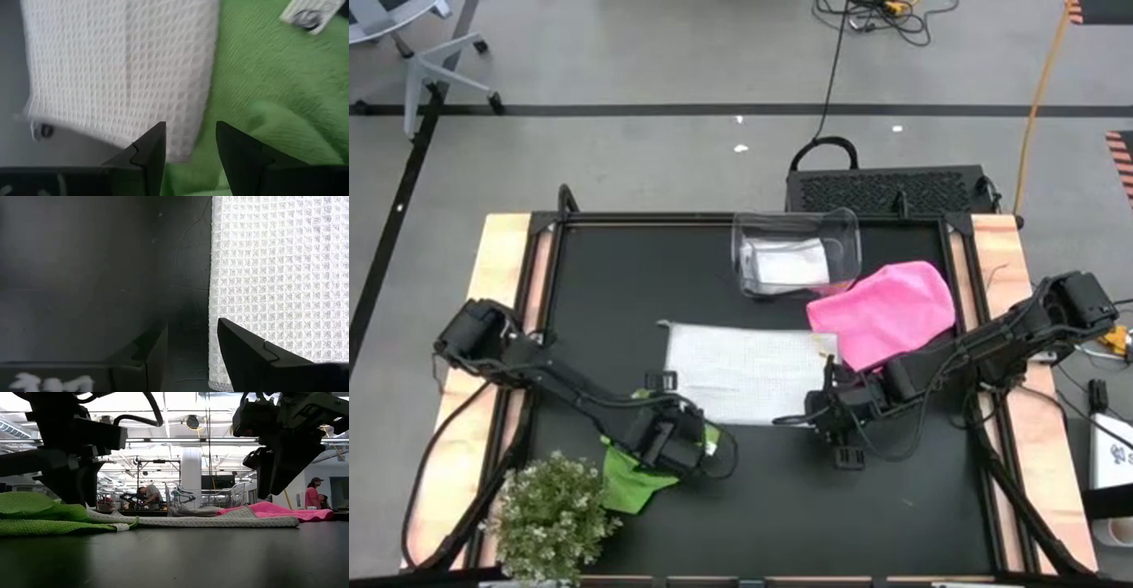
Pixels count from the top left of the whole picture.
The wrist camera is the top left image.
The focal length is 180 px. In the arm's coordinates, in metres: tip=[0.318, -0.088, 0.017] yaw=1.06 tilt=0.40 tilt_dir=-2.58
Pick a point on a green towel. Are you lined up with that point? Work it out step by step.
Green towel: at (261, 81)
Going straight down, the gripper lands at: (197, 124)
Error right in the image ~ 0.039 m
Error up in the image ~ 0.031 m
Image right, in the arm's axes = (cos(yaw), sin(yaw)) = (cos(1.06), sin(1.06)) = (0.489, 0.872)
Image up, in the arm's axes = (-sin(yaw), cos(yaw)) = (-0.872, 0.489)
Move = error right * image right + error up * image up = 0.039 * (0.489, 0.872) + 0.031 * (-0.872, 0.489) = (-0.008, 0.049) m
Goal = tip + move = (0.318, -0.088) + (-0.008, 0.049) = (0.310, -0.039) m
Length of the move = sqrt((-0.008)**2 + 0.049**2) = 0.050 m
Lined up (within 0.02 m)? 0.050 >= 0.02, so no
